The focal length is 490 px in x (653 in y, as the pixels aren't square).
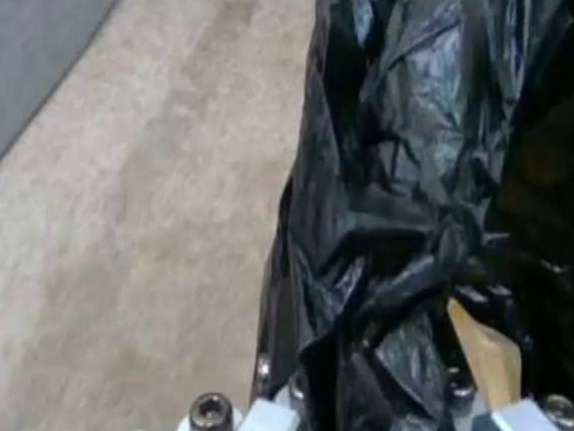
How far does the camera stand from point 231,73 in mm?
620

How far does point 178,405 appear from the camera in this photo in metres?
0.397

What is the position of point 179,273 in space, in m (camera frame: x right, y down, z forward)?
(-0.102, 0.042, 0.467)

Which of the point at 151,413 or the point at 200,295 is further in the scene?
the point at 200,295

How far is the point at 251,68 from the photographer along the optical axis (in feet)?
2.060

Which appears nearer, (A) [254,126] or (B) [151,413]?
(B) [151,413]

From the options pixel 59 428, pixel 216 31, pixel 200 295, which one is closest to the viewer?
pixel 59 428

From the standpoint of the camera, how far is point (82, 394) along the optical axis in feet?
1.315

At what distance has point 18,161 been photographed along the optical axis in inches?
20.91

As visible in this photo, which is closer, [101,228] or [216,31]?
[101,228]

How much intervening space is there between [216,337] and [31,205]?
0.226m

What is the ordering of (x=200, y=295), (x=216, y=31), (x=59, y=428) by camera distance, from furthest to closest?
(x=216, y=31), (x=200, y=295), (x=59, y=428)

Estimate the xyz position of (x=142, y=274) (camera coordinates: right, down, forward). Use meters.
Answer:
(-0.136, 0.042, 0.466)

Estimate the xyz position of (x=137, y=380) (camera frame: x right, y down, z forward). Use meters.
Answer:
(-0.126, 0.105, 0.409)

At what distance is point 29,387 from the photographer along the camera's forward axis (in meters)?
0.403

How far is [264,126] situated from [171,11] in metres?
0.210

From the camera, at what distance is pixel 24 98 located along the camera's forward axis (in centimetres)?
54.6

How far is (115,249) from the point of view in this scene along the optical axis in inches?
18.90

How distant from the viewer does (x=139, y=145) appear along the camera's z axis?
553 mm

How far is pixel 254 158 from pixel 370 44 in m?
0.440

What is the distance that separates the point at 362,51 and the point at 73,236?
0.439 meters

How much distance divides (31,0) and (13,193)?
0.152 metres

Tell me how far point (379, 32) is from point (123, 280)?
15.60 inches
